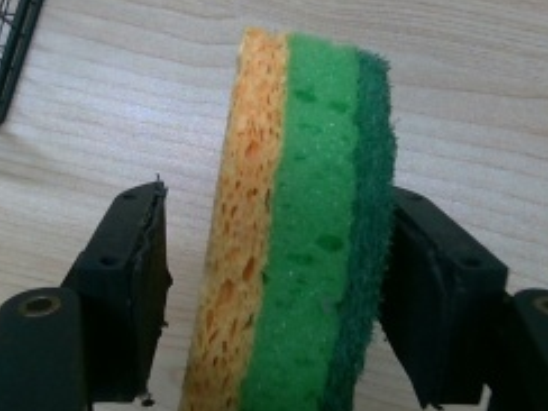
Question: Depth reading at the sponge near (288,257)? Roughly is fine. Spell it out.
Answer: Seven centimetres

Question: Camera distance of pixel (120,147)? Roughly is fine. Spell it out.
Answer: Seventeen centimetres

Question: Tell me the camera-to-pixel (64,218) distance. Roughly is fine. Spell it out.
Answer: Seventeen centimetres

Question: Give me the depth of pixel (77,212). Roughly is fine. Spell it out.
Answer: Seventeen centimetres

